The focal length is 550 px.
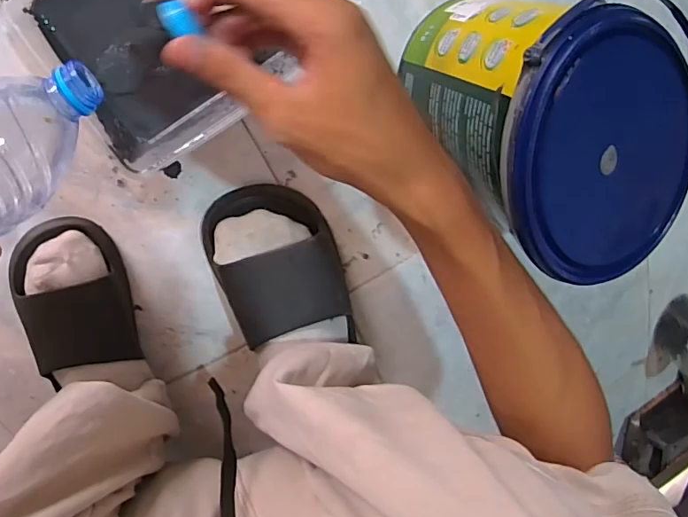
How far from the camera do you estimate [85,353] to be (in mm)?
440

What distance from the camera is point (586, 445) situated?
12.07 inches

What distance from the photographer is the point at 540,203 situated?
1.036 feet

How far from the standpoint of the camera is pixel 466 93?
1.175 ft

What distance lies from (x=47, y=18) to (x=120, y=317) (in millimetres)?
259

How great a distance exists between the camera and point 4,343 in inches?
18.10

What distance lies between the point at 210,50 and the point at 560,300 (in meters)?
0.54

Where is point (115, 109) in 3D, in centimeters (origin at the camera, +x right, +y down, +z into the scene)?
(-16.8, -11.3, 37.5)

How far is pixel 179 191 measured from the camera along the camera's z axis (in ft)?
1.46

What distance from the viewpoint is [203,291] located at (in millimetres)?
492

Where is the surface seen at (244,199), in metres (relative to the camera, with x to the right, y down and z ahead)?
(-0.084, -0.049, 0.455)

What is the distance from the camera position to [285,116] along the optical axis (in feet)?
0.79

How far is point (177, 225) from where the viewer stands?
0.46 metres

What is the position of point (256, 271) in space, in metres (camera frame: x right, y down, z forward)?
(-0.073, 0.011, 0.456)

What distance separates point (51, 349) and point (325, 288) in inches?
9.92
